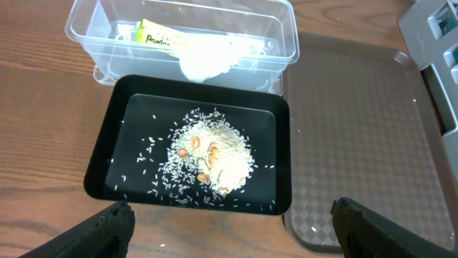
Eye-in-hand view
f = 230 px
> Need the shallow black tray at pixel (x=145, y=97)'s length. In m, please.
0.274 m
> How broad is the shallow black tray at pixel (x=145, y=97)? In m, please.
0.186 m
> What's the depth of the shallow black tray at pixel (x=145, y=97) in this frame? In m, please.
0.384 m
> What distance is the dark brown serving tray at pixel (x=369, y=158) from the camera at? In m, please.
0.397 m
